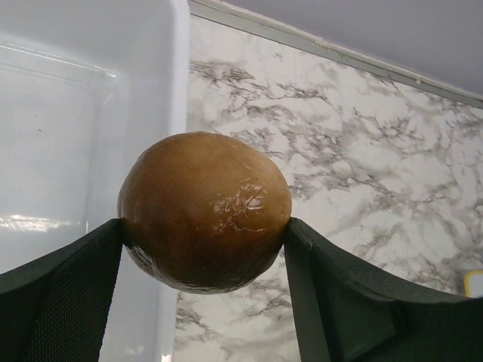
the brown ball @ x=206, y=201 width, estimated: 0.068 m
the white tub @ x=41, y=82/the brown ball @ x=206, y=201 farther from lens: the white tub
Euclidean distance the white tub @ x=41, y=82 to the brown ball @ x=206, y=201: 0.331 m
